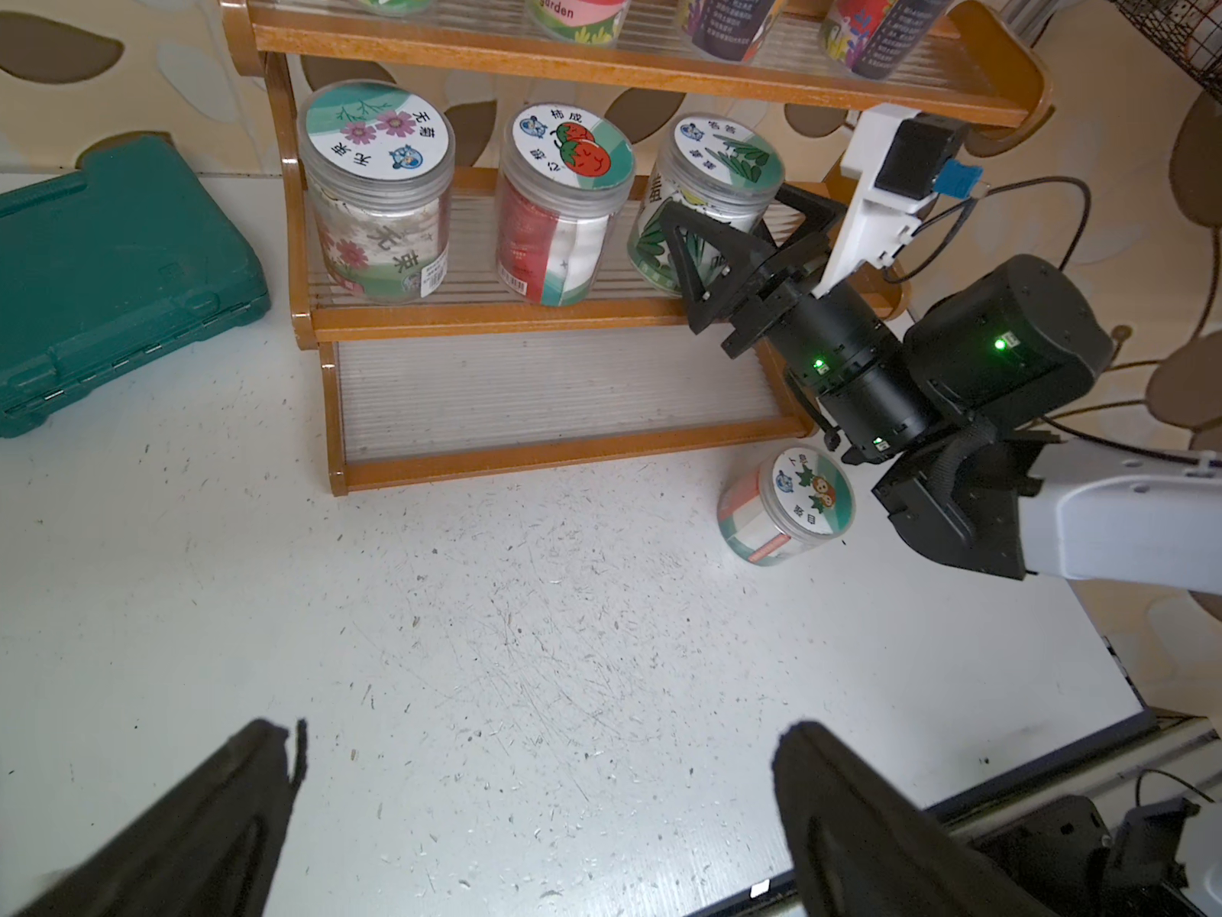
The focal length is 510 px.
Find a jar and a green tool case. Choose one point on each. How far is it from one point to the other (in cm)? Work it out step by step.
Jar: at (373, 131), depth ≈ 27.9 cm
Green tool case: at (32, 291), depth ≈ 39.5 cm
Offset across the image ≈ 30.5 cm
Depth offset = 39.5 - 27.9 = 11.6 cm
Total distance = √(offset across the image² + depth offset²) = √(30.5² + 11.6²) = 32.6 cm
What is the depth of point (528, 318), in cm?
35.7
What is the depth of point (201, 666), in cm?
36.6
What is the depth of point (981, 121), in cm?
34.0
